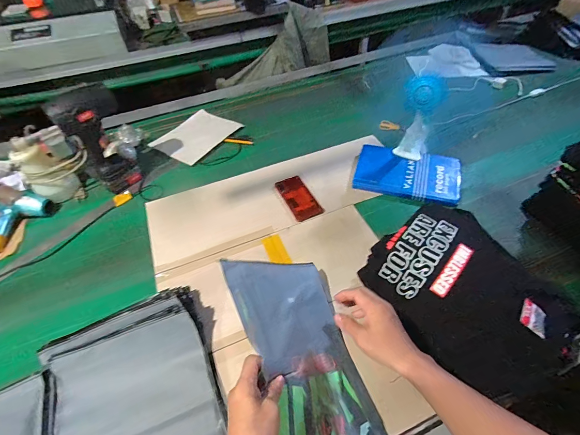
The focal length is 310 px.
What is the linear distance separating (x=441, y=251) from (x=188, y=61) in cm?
175.3

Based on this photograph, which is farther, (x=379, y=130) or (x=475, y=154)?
(x=379, y=130)

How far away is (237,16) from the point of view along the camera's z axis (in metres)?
1.636

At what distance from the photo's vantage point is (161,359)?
1.928 feet

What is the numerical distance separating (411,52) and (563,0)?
31.08 inches

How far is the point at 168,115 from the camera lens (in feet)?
3.802

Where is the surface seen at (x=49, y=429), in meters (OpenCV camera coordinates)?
(-0.405, 0.357, 0.517)

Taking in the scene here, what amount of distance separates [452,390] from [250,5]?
6.082ft

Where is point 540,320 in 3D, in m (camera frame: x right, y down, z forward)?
(0.375, 0.154, 0.460)

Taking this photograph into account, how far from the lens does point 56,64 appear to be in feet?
5.285

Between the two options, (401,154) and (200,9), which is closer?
(401,154)

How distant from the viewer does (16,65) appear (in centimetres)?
155.6

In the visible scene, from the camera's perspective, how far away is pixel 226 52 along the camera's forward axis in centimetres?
175.5

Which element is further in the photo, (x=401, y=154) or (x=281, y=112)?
(x=281, y=112)

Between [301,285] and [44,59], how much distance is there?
187.9 centimetres

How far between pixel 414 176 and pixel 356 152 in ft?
0.646

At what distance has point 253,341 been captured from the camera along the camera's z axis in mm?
433

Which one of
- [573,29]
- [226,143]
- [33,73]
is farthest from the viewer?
[33,73]

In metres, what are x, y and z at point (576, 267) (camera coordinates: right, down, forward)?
(0.637, 0.111, 0.684)

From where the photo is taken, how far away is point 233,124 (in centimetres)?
109.3

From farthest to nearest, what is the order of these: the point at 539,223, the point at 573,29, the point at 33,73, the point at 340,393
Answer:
the point at 33,73 > the point at 573,29 > the point at 539,223 > the point at 340,393

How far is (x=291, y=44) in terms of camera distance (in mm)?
1723

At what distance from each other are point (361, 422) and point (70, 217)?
2.969 ft
